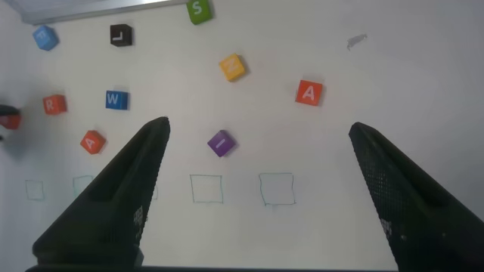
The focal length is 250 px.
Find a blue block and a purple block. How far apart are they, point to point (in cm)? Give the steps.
Blue block: pixel (44, 34), depth ~ 41.6 cm
Purple block: pixel (221, 143), depth ~ 36.3 cm
Gap across the image ~ 36.0 cm
Depth gap = 41.6 - 36.3 = 5.3 cm
Distance = sqrt(gap across the image**2 + depth gap**2) = sqrt(36.0**2 + 5.3**2) = 36.4 cm
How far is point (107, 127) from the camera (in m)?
0.421
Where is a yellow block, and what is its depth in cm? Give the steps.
Position in the image: (232, 68)
Edge pixels: (226, 58), (237, 76)
Size in pixels = sqrt((237 - 226)**2 + (76 - 58)**2) = 21 px
Actual size ~ 3.1 cm
Distance = focal length * actual size / size in pixels = 250 * 3.1 / 21 = 36.9 cm
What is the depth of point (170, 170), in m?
0.401
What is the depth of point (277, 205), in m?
0.368
